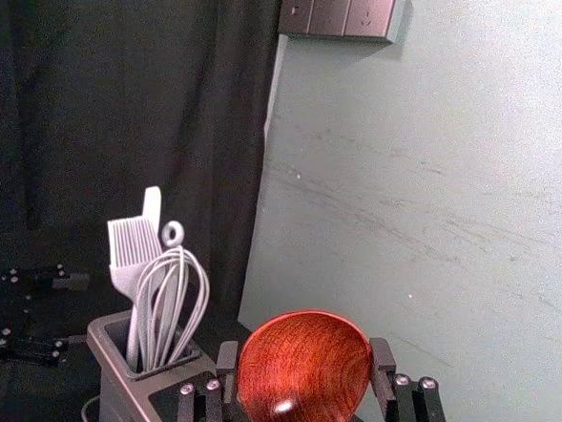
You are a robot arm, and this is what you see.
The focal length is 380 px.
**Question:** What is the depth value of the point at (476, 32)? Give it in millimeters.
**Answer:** 600 millimeters, roughly.

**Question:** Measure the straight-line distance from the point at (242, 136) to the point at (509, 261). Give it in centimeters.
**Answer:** Best guess: 60.2 centimeters.

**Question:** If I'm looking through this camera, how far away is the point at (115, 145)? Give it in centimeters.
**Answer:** About 77.6 centimeters.

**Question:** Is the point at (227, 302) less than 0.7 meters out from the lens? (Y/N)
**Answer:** N

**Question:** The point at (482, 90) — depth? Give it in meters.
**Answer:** Maybe 0.604 meters.

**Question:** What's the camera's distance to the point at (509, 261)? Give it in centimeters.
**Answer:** Its depth is about 60.4 centimeters.

